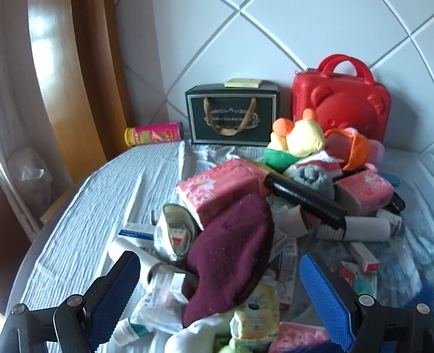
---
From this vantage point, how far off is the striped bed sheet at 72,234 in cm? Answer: The depth is 42.4 centimetres.
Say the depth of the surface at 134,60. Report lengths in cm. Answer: Depth: 72.8 centimetres.
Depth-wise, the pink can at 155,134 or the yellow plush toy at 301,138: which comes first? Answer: The yellow plush toy, I think.
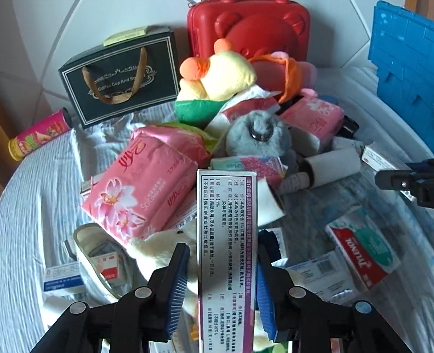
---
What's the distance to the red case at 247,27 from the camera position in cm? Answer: It's roughly 40.1 centimetres from the lens.
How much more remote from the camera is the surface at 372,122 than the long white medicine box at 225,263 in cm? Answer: That's about 33.3 centimetres.
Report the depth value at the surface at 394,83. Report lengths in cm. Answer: 41.3 centimetres or so.
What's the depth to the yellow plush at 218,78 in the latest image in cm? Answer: Estimated at 29.2 centimetres.
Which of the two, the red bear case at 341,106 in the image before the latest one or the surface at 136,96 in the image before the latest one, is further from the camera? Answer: Farther: the surface at 136,96 in the image before the latest one
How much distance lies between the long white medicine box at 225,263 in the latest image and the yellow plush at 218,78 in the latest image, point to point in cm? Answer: Around 26.4 centimetres.
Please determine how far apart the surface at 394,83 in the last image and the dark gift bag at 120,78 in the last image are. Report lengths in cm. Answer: About 68.5 centimetres, straight-line.
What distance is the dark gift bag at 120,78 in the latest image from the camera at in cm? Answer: That's 44.1 centimetres.
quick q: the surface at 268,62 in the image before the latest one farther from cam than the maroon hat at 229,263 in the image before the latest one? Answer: yes
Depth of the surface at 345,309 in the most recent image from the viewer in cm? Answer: Depth: 6.1 centimetres.
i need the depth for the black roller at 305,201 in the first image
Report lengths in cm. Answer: Its depth is about 32.2 centimetres.
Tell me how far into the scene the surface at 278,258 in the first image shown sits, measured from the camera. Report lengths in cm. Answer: Around 28.5 centimetres.
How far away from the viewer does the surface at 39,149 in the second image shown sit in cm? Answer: The surface at 39,149 in the second image shown sits about 47.5 centimetres away.
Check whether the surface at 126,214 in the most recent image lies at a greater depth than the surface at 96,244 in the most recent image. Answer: no
